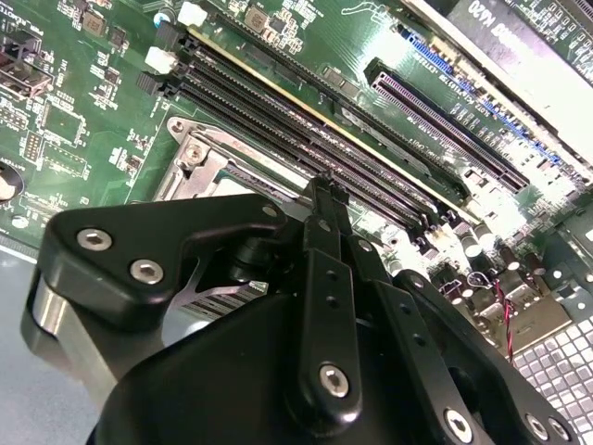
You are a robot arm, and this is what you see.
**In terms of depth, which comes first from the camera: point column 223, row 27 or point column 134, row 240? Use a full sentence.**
In the comparison between point column 223, row 27 and point column 134, row 240, the closer to the camera is point column 134, row 240.

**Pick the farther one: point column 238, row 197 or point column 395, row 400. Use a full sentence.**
Measured from the camera, the farther of point column 238, row 197 and point column 395, row 400 is point column 238, row 197.

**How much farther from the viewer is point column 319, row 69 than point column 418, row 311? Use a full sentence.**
Taking point column 418, row 311 as the reference, point column 319, row 69 is farther away by 5.7 cm.

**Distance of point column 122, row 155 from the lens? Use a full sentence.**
By my estimate, point column 122, row 155 is 17.6 cm from the camera.

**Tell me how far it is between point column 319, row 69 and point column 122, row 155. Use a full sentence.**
Between point column 319, row 69 and point column 122, row 155, the distance is 10.1 cm.

